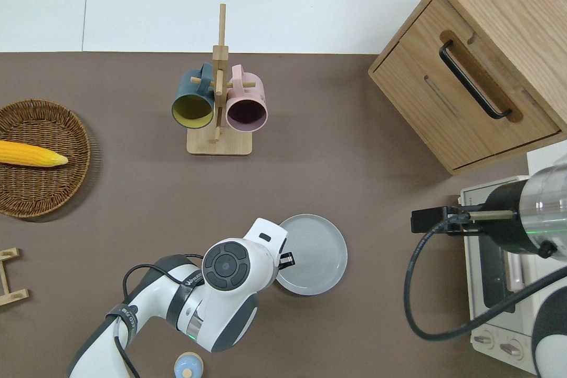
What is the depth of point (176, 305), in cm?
55.1
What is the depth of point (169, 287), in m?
0.560
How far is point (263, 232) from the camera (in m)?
0.655
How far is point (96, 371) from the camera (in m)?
0.420
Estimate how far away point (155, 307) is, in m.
0.562
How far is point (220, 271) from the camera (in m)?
0.508
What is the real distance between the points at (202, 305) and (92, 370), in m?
0.165
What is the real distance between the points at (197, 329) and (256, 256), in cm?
13.8
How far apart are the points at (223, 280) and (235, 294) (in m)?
0.028
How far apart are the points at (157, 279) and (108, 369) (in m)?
0.161
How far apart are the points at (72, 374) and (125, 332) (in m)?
0.080
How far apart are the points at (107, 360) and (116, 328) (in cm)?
5.2
